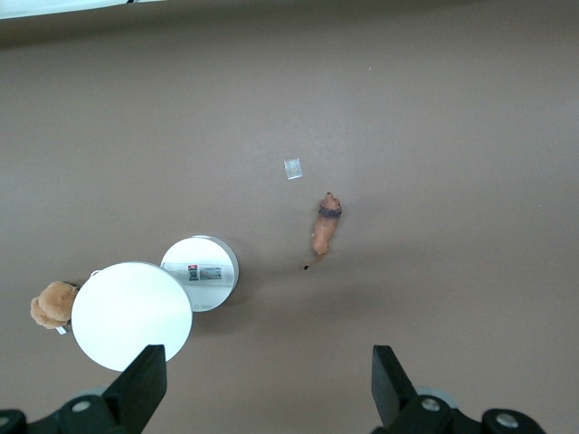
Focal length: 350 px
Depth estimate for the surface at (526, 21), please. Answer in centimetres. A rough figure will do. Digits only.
52
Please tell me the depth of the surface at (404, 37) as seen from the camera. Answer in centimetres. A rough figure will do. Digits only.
53
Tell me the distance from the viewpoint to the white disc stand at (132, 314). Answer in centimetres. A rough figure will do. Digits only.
36
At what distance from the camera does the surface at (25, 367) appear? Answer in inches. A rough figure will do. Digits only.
24
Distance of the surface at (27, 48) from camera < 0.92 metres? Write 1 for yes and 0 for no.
1
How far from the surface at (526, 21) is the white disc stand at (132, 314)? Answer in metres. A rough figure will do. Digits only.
0.67
